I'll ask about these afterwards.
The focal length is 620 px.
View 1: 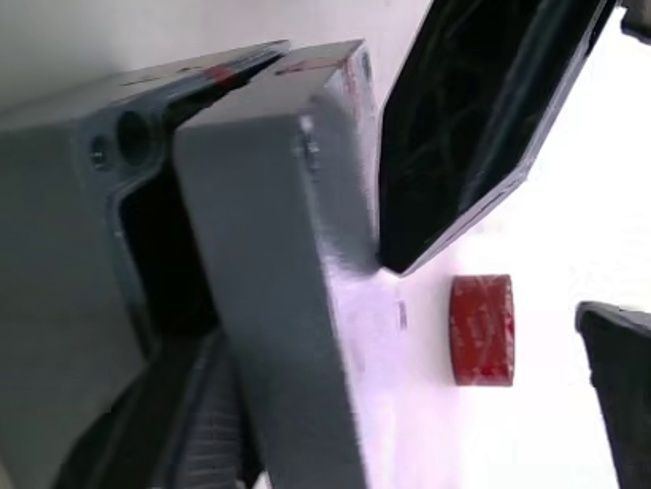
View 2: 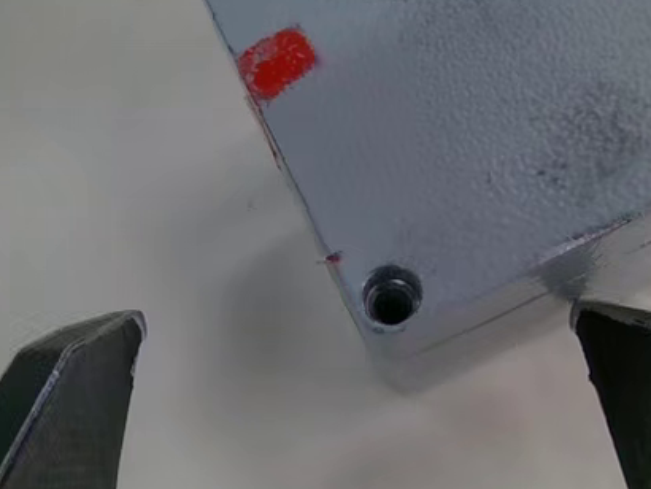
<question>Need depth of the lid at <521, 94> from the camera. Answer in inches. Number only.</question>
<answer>3.6</answer>
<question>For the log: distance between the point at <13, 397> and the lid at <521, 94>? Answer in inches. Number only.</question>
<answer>3.0</answer>
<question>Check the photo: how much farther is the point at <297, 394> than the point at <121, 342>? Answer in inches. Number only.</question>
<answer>1.9</answer>
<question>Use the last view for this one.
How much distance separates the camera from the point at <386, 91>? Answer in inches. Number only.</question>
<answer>3.8</answer>
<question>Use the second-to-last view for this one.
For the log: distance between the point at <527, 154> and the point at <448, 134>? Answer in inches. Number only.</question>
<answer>0.5</answer>
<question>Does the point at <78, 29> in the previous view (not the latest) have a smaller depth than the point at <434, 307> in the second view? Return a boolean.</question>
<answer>false</answer>
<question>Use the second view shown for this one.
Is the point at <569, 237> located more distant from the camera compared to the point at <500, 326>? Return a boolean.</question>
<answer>false</answer>
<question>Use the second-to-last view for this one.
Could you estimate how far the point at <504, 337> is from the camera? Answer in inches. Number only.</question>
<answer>19.3</answer>
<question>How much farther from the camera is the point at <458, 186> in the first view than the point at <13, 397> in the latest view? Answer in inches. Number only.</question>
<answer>1.2</answer>
